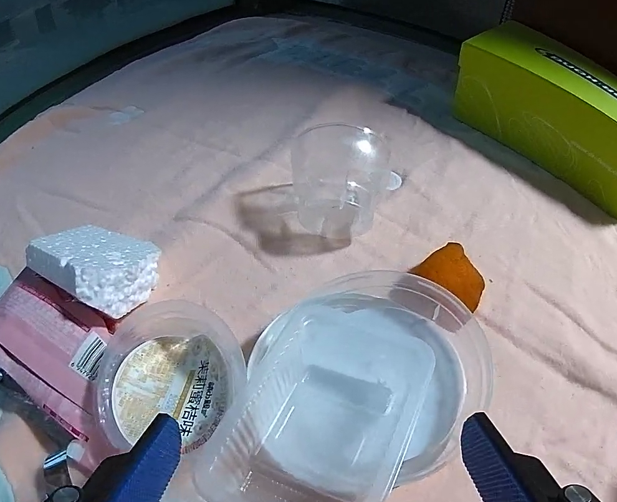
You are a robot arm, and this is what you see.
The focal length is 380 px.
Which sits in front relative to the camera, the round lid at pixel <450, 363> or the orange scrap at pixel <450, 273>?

round lid

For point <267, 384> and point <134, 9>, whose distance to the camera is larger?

point <134, 9>

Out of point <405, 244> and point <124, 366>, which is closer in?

point <124, 366>

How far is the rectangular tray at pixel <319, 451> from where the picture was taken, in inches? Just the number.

5.3

